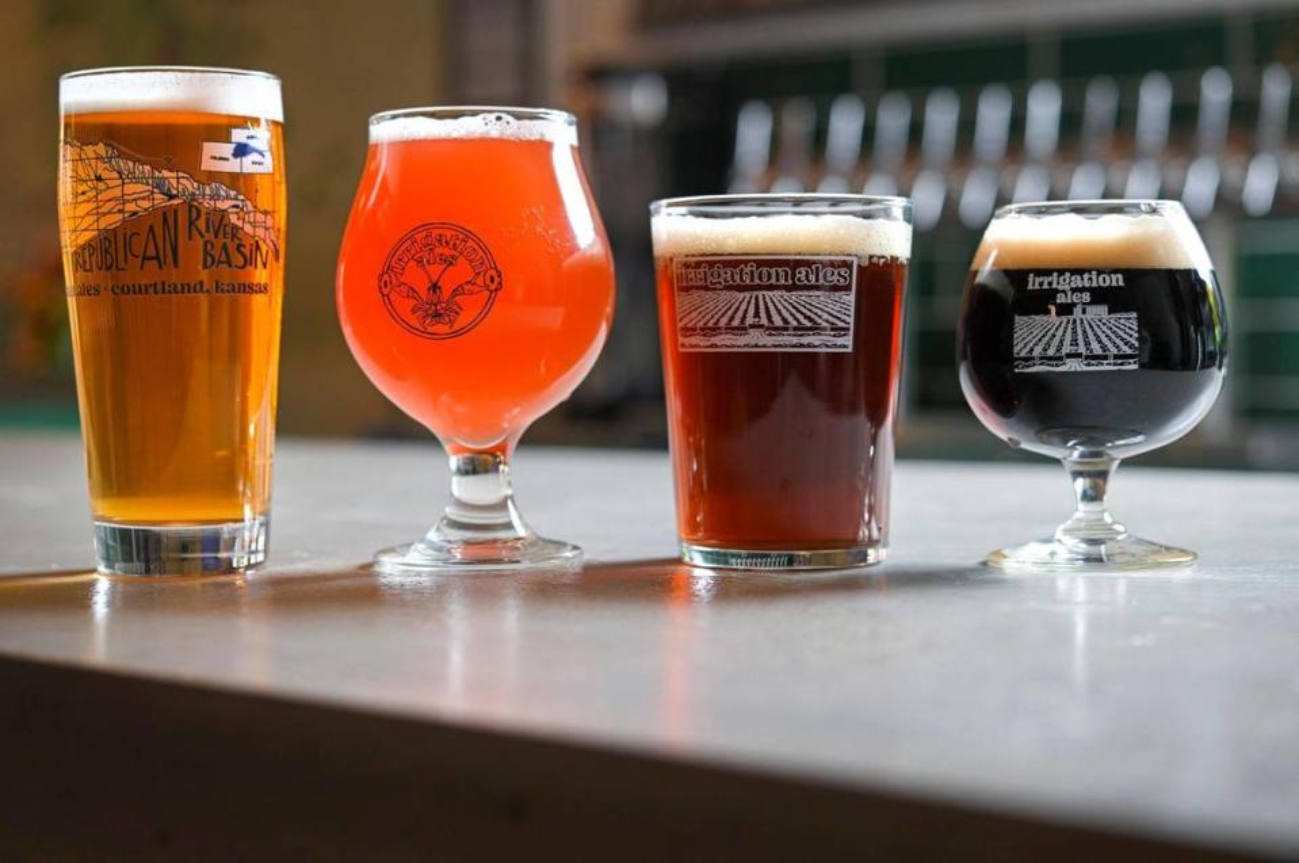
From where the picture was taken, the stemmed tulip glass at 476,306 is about nine hundred thirty millimetres away.
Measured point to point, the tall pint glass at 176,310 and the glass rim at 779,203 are two hundred two millimetres apart.
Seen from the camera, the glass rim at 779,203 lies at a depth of nine hundred eleven millimetres.
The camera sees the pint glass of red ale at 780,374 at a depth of nine hundred twelve millimetres.
